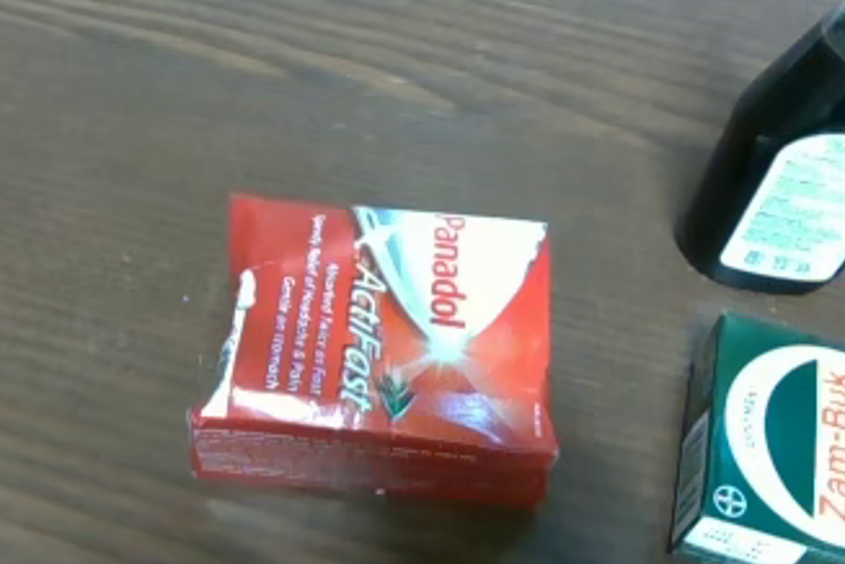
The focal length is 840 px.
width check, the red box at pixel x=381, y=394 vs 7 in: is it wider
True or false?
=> false
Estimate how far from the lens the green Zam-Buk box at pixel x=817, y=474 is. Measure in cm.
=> It's roughly 19.8 cm from the lens.
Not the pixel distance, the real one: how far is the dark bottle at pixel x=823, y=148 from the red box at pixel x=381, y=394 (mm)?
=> About 129 mm apart.
